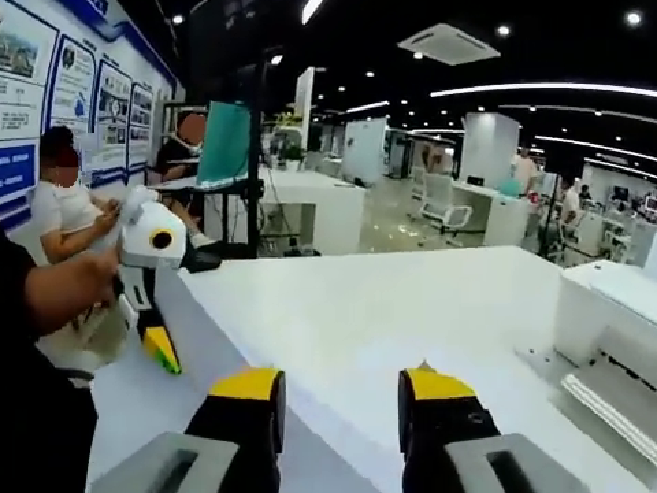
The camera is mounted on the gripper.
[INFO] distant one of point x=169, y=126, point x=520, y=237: point x=169, y=126
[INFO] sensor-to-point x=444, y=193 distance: 3.2 m
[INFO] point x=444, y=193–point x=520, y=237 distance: 1.2 m
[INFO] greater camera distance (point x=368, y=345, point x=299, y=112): point x=299, y=112
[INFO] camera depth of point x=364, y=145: 2.7 m
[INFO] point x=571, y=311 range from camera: 0.3 m
